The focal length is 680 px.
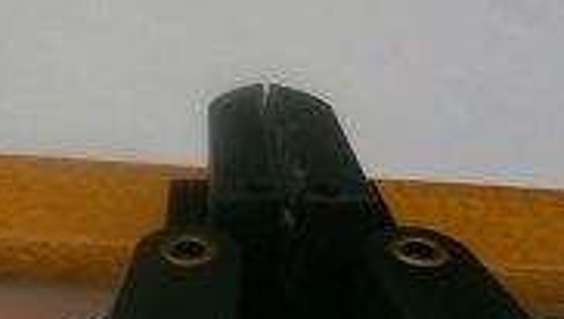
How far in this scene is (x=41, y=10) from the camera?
1.024 feet

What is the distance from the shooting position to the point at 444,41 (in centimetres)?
33.0

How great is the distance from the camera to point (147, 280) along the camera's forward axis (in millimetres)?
67

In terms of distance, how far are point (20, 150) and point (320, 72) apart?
0.445 feet

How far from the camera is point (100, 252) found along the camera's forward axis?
3.65 inches

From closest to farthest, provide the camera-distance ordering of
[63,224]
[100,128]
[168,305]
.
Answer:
[168,305], [63,224], [100,128]

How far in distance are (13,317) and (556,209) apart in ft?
0.289

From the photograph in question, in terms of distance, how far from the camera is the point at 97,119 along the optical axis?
275 millimetres

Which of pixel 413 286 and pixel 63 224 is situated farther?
pixel 63 224

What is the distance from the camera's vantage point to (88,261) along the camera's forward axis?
93 millimetres

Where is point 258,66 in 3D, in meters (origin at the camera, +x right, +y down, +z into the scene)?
(-0.011, -0.043, 0.306)

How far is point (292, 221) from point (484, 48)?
0.275 meters

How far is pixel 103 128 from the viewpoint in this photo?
0.273 m

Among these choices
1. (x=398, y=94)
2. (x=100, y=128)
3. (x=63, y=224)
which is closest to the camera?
(x=63, y=224)

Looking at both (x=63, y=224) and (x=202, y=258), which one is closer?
(x=202, y=258)

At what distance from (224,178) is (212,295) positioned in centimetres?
2.0

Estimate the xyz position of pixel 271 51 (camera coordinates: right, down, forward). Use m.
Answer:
(-0.006, -0.051, 0.313)

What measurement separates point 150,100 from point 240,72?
43 millimetres

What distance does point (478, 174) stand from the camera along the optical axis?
0.281 meters

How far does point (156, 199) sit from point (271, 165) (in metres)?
0.023

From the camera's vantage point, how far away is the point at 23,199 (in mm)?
98

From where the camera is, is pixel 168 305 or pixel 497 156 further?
pixel 497 156

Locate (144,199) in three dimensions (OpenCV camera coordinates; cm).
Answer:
(-2.1, 0.6, 9.9)
